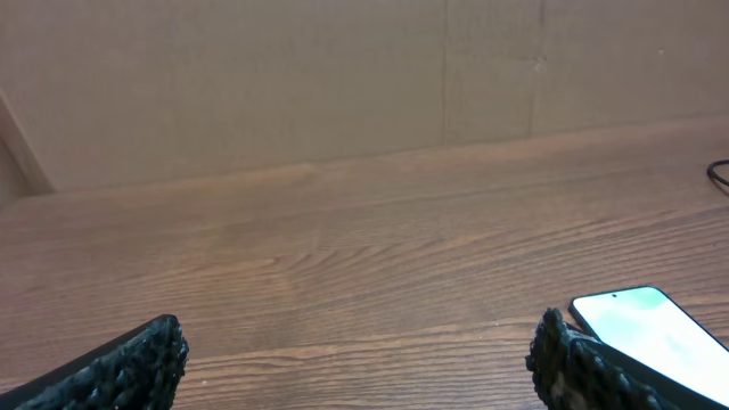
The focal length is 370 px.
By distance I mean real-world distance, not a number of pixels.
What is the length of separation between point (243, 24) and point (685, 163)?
24.56 inches

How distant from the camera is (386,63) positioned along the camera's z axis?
542 mm

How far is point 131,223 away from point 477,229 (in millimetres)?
456

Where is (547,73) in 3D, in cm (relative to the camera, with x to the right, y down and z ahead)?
(28.0, -20.4, 56.5)

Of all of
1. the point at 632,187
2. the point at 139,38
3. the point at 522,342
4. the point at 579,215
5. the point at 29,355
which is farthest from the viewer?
the point at 139,38

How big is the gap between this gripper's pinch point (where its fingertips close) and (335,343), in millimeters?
219

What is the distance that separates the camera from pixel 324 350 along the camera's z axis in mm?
294

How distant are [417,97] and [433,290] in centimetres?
33.7

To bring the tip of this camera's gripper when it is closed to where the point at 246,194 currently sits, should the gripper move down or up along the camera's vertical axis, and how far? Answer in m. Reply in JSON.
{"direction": "up", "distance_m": 0.051}

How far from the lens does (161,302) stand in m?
0.362

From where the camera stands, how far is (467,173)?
526 millimetres

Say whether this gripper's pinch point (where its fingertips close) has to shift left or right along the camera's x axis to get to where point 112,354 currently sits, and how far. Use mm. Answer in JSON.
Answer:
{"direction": "left", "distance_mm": 48}

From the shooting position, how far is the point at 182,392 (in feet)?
0.901

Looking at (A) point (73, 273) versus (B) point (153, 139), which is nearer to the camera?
(A) point (73, 273)

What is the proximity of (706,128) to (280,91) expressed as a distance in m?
0.663

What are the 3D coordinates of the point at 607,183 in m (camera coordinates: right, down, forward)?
(0.305, -0.028, 0.463)

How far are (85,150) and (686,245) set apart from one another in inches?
31.15

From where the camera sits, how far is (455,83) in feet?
1.848

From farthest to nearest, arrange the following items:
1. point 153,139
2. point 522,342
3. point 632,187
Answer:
point 153,139
point 632,187
point 522,342

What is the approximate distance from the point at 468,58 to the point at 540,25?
0.111m

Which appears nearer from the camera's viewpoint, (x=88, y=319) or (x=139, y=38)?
(x=88, y=319)

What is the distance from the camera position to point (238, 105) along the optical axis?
1.827 feet

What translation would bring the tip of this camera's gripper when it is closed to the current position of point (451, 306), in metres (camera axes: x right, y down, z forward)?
(0.075, 0.054, 0.224)

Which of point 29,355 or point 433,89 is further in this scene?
point 433,89

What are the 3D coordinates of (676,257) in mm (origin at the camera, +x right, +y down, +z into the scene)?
(289, 49, 341)

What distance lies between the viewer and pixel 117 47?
1.667ft

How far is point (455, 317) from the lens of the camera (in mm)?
309
